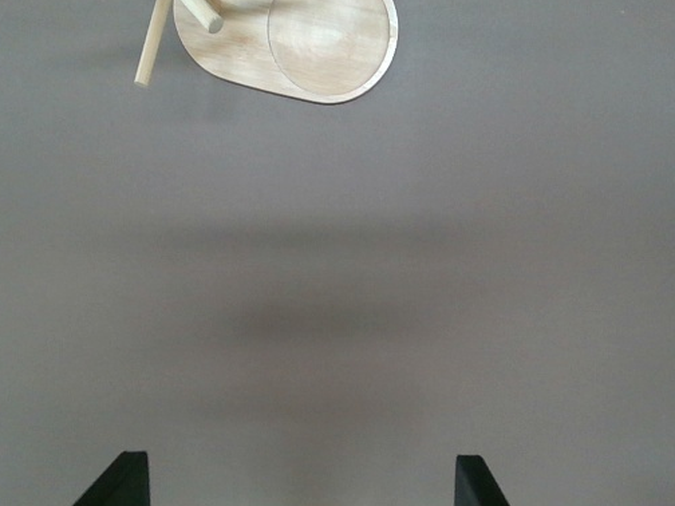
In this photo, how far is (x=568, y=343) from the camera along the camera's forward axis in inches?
24.02

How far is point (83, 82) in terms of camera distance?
524 millimetres

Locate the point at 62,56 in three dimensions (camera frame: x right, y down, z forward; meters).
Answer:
(-0.274, -0.195, 0.518)

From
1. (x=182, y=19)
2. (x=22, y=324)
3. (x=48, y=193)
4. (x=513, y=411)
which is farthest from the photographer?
(x=513, y=411)

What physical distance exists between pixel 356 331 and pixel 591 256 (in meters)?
0.279

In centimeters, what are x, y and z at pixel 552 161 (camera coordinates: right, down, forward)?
(23.0, -9.8, 55.7)

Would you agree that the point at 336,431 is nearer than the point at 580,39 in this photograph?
No

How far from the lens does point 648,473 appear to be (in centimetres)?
65.9

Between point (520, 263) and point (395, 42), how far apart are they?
0.897ft

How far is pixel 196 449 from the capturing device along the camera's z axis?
0.631 meters

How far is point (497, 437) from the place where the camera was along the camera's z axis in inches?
25.16

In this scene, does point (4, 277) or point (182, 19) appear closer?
point (182, 19)

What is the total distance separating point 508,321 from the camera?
23.66 inches

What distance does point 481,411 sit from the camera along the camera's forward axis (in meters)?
0.629

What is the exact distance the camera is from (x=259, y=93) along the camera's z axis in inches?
20.94

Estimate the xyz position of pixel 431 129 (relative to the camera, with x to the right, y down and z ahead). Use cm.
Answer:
(9.8, -12.9, 54.5)

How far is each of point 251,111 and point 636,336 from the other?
51.3 cm

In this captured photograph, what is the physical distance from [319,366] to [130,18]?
417mm

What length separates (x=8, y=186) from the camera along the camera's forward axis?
54.7 centimetres

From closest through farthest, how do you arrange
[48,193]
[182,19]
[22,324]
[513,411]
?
[182,19] < [48,193] < [22,324] < [513,411]

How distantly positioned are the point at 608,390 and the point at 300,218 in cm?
43.0

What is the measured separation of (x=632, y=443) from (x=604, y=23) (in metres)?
0.501

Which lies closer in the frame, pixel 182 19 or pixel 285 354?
pixel 182 19
